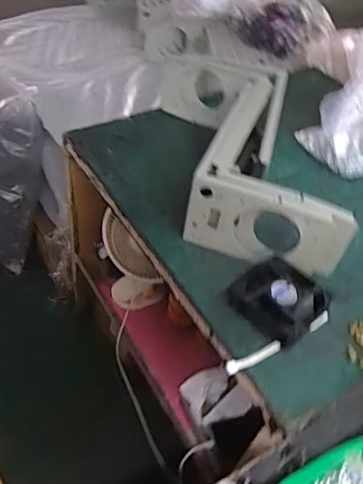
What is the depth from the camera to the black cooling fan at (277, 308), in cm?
77.5
